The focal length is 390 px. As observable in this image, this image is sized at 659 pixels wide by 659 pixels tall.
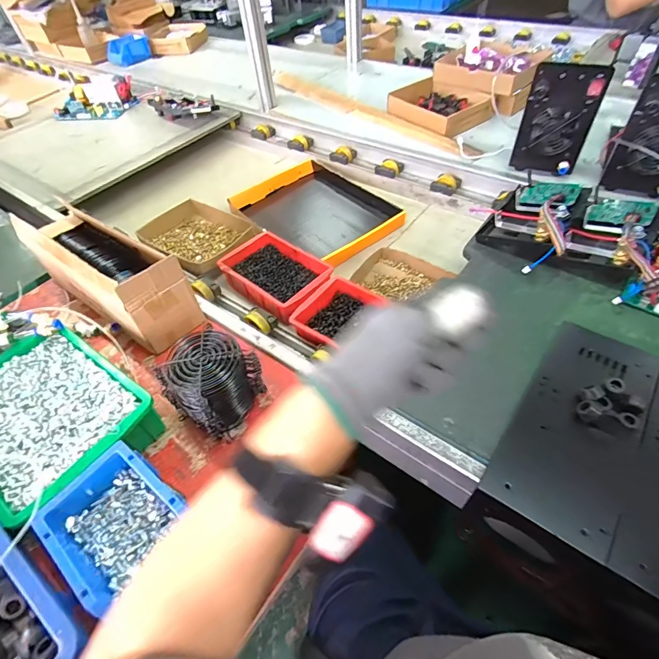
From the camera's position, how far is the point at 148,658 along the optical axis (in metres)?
0.211

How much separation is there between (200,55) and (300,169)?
96.1cm

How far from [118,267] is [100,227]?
0.300 feet

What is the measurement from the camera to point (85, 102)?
3.954ft

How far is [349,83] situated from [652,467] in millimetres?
1379

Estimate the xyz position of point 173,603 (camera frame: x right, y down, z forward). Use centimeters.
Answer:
(-8.7, 15.4, 21.9)

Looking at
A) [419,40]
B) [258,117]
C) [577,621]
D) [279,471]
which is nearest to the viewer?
[279,471]

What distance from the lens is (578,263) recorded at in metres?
0.617

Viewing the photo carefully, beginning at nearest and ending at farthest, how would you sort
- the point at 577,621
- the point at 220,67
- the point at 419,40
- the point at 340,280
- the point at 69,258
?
1. the point at 577,621
2. the point at 69,258
3. the point at 340,280
4. the point at 220,67
5. the point at 419,40

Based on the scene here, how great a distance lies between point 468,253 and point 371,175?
38.9cm

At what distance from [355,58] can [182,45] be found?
73.5 cm

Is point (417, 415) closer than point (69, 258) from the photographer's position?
Yes

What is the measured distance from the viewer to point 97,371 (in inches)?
20.33

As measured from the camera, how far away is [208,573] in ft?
0.755

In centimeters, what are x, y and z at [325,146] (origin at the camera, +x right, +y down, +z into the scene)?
(-1.1, -49.0, 104.3)

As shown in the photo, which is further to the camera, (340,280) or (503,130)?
(503,130)

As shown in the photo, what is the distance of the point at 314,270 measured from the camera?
0.749 metres

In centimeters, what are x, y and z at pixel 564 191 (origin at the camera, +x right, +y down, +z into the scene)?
(40.8, -23.9, 67.7)

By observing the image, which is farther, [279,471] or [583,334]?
[583,334]

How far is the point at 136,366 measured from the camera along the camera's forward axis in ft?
1.938

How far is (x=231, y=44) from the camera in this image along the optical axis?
5.287 ft

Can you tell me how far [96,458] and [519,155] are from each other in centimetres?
90.8

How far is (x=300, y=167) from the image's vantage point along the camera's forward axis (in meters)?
1.004
